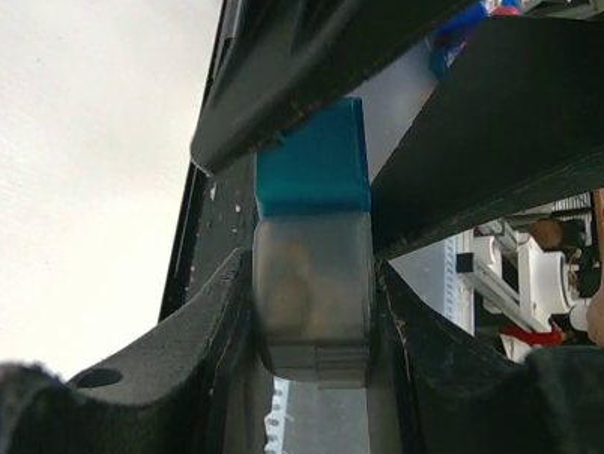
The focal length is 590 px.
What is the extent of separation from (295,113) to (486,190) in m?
0.05

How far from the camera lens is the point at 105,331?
1.122ft

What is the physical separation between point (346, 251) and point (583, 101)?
0.06 metres

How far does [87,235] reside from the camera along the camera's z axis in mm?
338

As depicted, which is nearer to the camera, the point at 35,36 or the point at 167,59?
the point at 35,36

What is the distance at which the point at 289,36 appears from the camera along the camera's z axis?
10.9 centimetres

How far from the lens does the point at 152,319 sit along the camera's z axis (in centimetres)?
37.3

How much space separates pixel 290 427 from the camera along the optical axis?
474 millimetres

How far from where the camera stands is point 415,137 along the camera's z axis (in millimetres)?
153

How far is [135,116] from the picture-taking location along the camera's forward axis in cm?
37.6

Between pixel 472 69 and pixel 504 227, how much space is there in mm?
899

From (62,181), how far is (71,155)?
0.66 inches

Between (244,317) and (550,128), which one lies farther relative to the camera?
(550,128)

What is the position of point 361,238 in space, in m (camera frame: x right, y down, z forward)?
(0.012, 0.002, 0.114)

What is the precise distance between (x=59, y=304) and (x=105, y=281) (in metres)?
0.03

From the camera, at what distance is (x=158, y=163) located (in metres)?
0.39

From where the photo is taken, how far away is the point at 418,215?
142 millimetres

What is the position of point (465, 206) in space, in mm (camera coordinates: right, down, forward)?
(37, -5, 133)

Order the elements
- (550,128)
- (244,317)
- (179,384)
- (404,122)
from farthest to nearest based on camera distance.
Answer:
(404,122)
(550,128)
(244,317)
(179,384)

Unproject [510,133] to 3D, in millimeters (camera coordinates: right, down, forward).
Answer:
(48, -22, 132)

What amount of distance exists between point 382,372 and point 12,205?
0.869ft

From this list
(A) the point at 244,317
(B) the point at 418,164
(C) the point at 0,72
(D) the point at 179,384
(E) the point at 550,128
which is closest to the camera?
(D) the point at 179,384

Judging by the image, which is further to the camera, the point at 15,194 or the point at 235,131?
the point at 15,194
